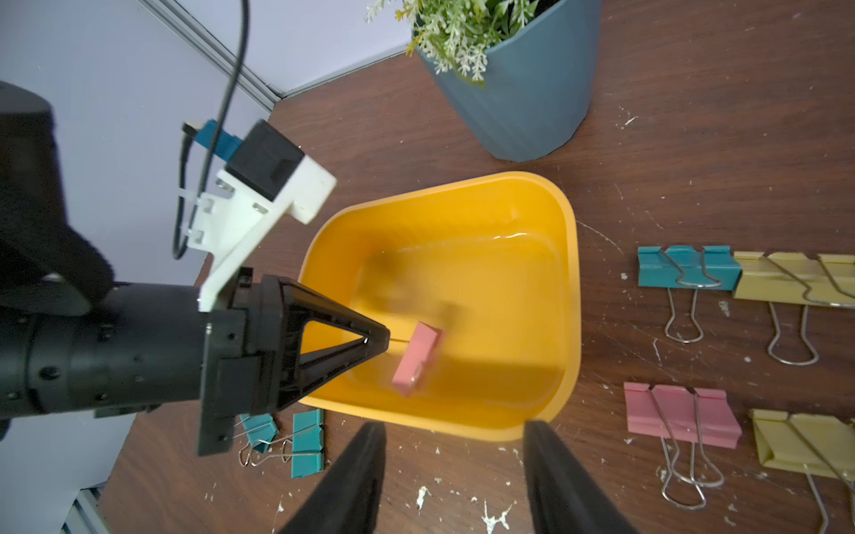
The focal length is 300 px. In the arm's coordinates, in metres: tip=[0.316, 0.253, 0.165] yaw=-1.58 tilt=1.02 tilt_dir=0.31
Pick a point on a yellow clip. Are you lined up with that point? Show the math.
Yellow clip: pixel (782, 277)
Where the gripper would land, going straight down: (511, 439)
Error right in the image: about 0.151 m
Error up in the image: about 0.078 m
Image right, in the arm's axes = (cos(yaw), sin(yaw)) = (cos(-1.58), sin(-1.58)) = (-0.009, -1.000)
Image up, in the arm's axes = (-sin(yaw), cos(yaw)) = (1.000, -0.009)
Move = error right * image right + error up * image up = 0.151 * (-0.009, -1.000) + 0.078 * (1.000, -0.009) = (0.077, -0.152) m
Goal = tip + move = (0.316, 0.253) + (0.077, -0.152) = (0.393, 0.101) m
Distance to move = sqrt(0.077^2 + (-0.152)^2) = 0.170 m
Lined up (within 0.02 m)? 0.170 >= 0.02, so no
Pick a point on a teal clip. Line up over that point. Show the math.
Teal clip: pixel (675, 268)
Where the gripper would land, going straight down: (511, 439)
Error right in the image: about 0.105 m
Error up in the image: about 0.094 m
Image right, in the arm's axes = (cos(yaw), sin(yaw)) = (cos(-1.58), sin(-1.58)) = (-0.009, -1.000)
Image up, in the arm's axes = (-sin(yaw), cos(yaw)) = (1.000, -0.009)
Move = error right * image right + error up * image up = 0.105 * (-0.009, -1.000) + 0.094 * (1.000, -0.009) = (0.093, -0.106) m
Goal = tip + move = (0.316, 0.253) + (0.093, -0.106) = (0.409, 0.147) m
Distance to move = sqrt(0.093^2 + (-0.106)^2) = 0.141 m
Lined up already (within 0.02 m)? 0.141 >= 0.02, so no
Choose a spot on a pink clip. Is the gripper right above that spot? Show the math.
Pink clip: pixel (719, 427)
Where the gripper would land, going straight down: (511, 439)
Error right in the image: about 0.100 m
Error up in the image: about 0.006 m
Image right, in the arm's axes = (cos(yaw), sin(yaw)) = (cos(-1.58), sin(-1.58)) = (-0.009, -1.000)
Image up, in the arm's axes = (-sin(yaw), cos(yaw)) = (1.000, -0.009)
Move = error right * image right + error up * image up = 0.100 * (-0.009, -1.000) + 0.006 * (1.000, -0.009) = (0.005, -0.100) m
Goal = tip + move = (0.316, 0.253) + (0.005, -0.100) = (0.321, 0.153) m
Distance to move = sqrt(0.005^2 + (-0.100)^2) = 0.100 m
Lined up (within 0.02 m)? 0.100 >= 0.02, so no
